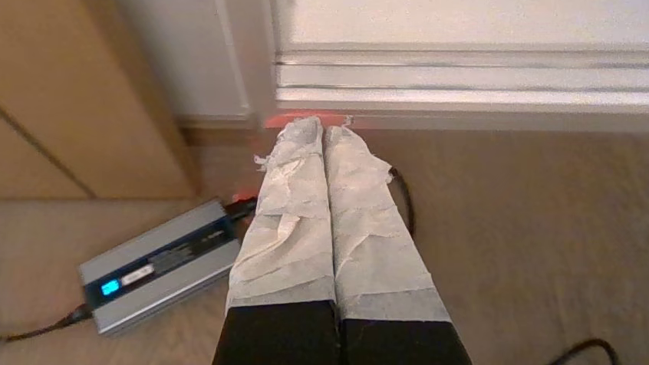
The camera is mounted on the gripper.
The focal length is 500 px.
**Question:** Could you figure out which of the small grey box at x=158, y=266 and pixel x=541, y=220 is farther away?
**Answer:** pixel x=541, y=220

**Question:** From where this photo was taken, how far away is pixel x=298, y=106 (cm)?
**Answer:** 76.0 centimeters

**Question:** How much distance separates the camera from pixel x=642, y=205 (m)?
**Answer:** 0.775 meters

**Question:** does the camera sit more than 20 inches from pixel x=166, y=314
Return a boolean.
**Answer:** true

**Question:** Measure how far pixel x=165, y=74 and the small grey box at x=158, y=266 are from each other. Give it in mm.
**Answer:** 257 millimeters

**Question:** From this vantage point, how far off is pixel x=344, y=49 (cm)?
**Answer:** 77.5 centimeters

